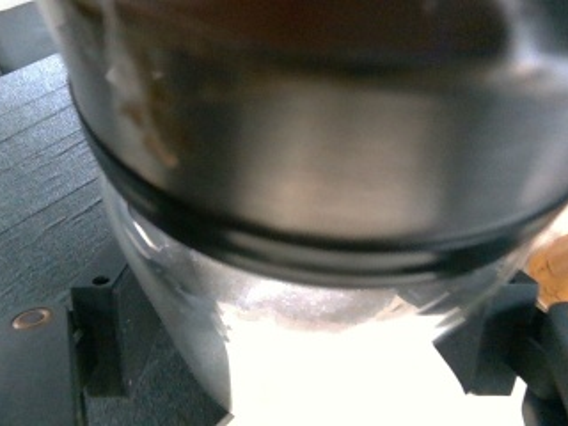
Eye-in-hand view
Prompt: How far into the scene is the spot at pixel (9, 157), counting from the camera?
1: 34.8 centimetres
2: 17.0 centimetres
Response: 2

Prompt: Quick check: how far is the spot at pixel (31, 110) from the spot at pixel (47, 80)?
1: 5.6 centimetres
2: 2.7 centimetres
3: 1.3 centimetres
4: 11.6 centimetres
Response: 2

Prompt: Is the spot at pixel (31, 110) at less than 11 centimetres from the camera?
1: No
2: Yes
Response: 1

